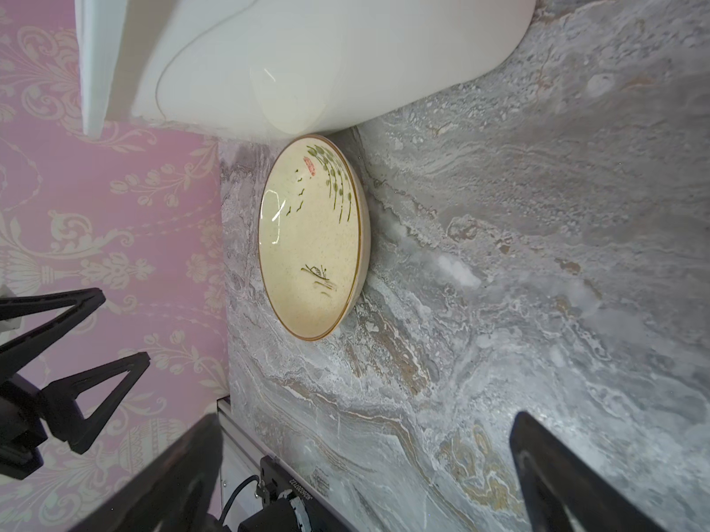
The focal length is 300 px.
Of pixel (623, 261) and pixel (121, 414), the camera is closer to pixel (623, 261).
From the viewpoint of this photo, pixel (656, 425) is 129 millimeters away.
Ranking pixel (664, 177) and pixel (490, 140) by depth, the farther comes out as pixel (490, 140).
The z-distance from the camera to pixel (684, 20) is 116 millimeters.
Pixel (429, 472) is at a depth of 223 millimeters.
